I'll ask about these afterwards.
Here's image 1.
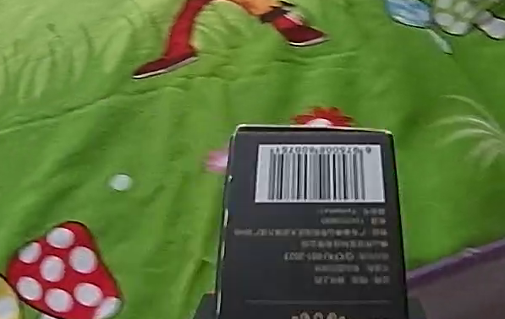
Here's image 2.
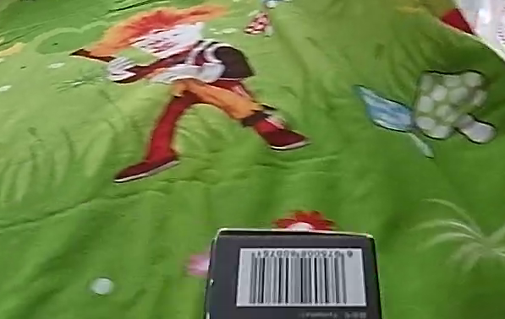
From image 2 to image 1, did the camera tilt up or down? down
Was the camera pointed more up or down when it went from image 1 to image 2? up
